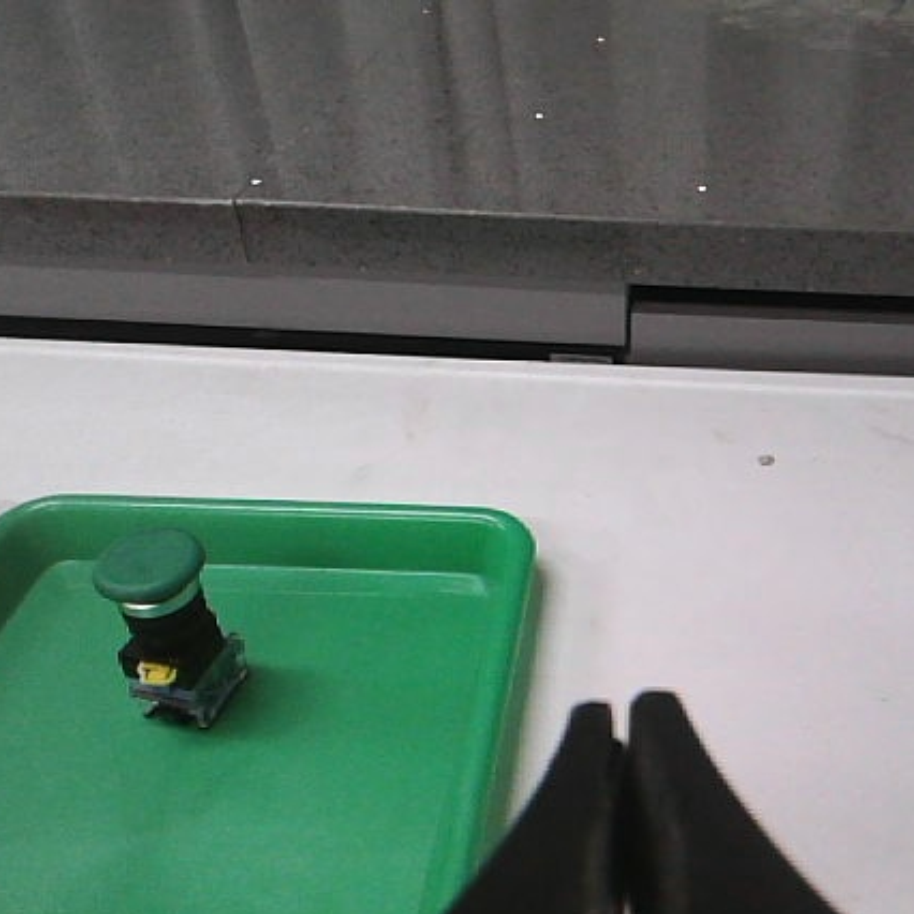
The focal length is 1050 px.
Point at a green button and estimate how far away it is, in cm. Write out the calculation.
Position in the image: (144, 567)
Edges: (95, 567), (200, 567)
Apparent size = 200 − 95 = 105 px
Real size ≈ 3.6 cm
Depth = focal length × real size ÷ apparent size = 1050 × 3.6 ÷ 105 = 36.0 cm
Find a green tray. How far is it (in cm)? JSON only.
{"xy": [144, 870], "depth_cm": 37.6}
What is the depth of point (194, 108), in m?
0.728
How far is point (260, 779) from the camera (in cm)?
40.7
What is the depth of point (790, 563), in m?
0.508
